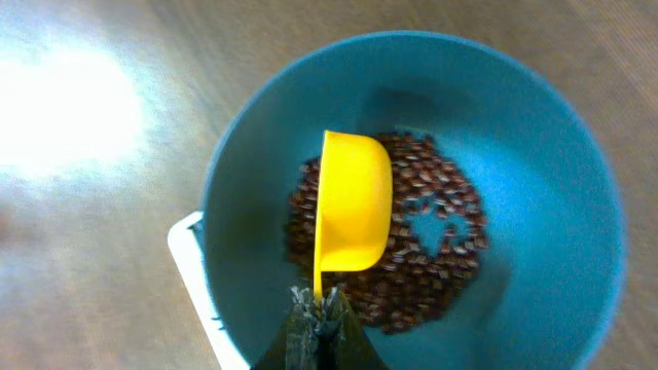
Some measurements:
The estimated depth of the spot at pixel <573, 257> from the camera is 13.6 cm.
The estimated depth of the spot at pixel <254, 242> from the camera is 17.9 cm.
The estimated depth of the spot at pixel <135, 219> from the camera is 26.8 cm.
